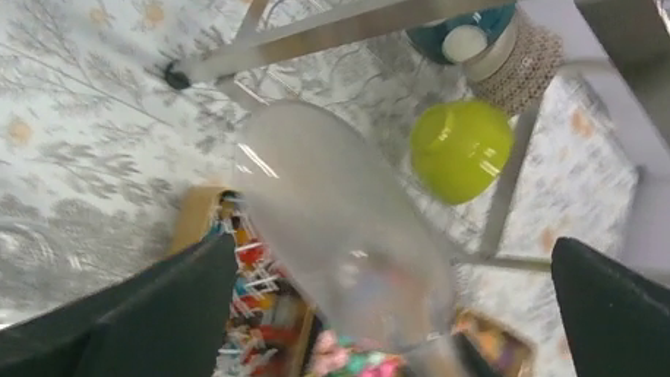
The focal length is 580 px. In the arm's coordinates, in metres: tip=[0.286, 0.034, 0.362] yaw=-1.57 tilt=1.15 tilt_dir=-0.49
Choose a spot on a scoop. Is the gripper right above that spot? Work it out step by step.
Scoop: at (344, 218)
Spot straight below the gripper: (37, 223)
Gap right in the image ≈ 0.024 m
Gap up in the image ≈ 0.006 m
Image right, in the arm's axes = (cos(yaw), sin(yaw)) = (cos(-1.57), sin(-1.57)) = (0.001, -1.000)
Image up, in the arm's axes = (-sin(yaw), cos(yaw)) = (1.000, 0.001)
Move = gap right * image right + gap up * image up = 0.024 * (0.001, -1.000) + 0.006 * (1.000, 0.001) = (0.006, -0.024) m
Goal = tip + move = (0.286, 0.034) + (0.006, -0.024) = (0.292, 0.010) m
Length of the move = sqrt(0.006^2 + (-0.024)^2) = 0.025 m
Lined up (within 0.02 m)? 0.025 >= 0.02, so no
